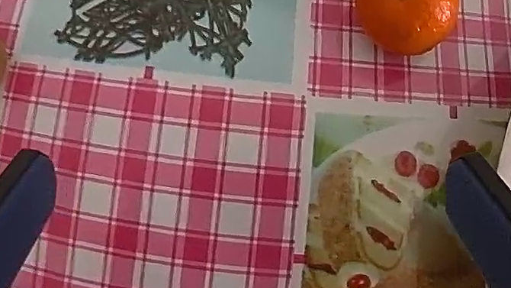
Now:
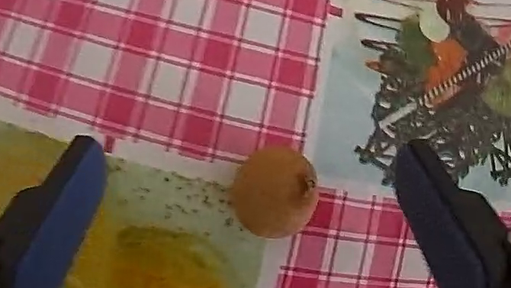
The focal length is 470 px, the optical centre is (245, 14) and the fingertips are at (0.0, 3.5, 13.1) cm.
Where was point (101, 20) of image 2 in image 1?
out of view
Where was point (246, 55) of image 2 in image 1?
out of view
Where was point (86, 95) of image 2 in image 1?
out of view
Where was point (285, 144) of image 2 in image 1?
[4, 33]
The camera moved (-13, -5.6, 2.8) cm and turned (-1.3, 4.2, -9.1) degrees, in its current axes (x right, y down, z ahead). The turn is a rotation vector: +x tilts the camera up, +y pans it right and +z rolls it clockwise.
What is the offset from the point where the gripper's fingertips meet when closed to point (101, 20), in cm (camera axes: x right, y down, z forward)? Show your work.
In image 1: out of view, so can't triangulate
Depth ≈ 15.3 cm
Right of the camera ≈ -4.9 cm
Down from the camera ≈ 0.2 cm
From the fingertips = (right, down, depth) − fingertips = (-4.9, 0.2, 15.3) − (0.0, 3.5, 13.1) = (-4.9, -3.3, 2.2) cm
Would the fingertips close on that exact spot? no
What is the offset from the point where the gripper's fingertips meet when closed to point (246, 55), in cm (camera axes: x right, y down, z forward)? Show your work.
In image 1: out of view, so can't triangulate
Depth ≈ 15.7 cm
Right of the camera = (x − centre x) × depth / focal length = (246 − 245) × 15.7 / 470 = 0.0 cm
Down from the camera = (y − centre y) × depth / focal length = (55 − 14) × 15.7 / 470 = 1.4 cm
From the fingertips = (right, down, depth) − fingertips = (0.0, 1.4, 15.7) − (0.0, 3.5, 13.1) = (0.0, -2.1, 2.6) cm
Would the fingertips close on that exact spot? no
